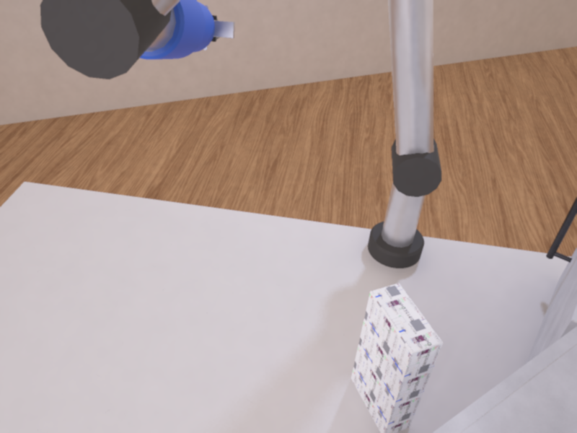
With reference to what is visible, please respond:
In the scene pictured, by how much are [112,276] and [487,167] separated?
2.403 m

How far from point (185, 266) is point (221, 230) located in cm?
10.6

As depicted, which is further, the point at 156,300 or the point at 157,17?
the point at 156,300

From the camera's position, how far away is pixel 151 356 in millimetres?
726

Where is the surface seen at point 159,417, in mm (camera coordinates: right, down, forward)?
(-167, 258, 658)

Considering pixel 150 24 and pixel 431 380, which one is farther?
pixel 431 380

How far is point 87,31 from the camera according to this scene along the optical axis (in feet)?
1.199

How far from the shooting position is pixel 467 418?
41.5 cm

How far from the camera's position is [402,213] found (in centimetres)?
82.5

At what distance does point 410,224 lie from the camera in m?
0.840

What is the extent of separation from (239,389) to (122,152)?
7.434 feet

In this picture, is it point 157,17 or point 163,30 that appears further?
point 163,30

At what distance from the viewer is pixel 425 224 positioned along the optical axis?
238.3cm

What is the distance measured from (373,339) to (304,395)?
5.67 inches

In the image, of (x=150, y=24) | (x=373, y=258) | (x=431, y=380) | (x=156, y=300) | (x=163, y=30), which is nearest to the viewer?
(x=150, y=24)

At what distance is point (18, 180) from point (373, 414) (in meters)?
2.376

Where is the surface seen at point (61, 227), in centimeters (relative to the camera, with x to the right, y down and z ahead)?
(-41.0, 2.0, 92.3)

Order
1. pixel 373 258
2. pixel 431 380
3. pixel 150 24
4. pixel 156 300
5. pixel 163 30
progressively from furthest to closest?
pixel 373 258
pixel 156 300
pixel 431 380
pixel 163 30
pixel 150 24

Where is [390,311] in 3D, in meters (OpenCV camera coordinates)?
(0.114, 0.106, 0.573)

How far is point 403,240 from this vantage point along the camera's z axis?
33.90 inches

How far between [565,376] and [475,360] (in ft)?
1.001

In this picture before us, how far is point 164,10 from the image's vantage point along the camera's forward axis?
401 millimetres

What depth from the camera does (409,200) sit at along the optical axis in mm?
806
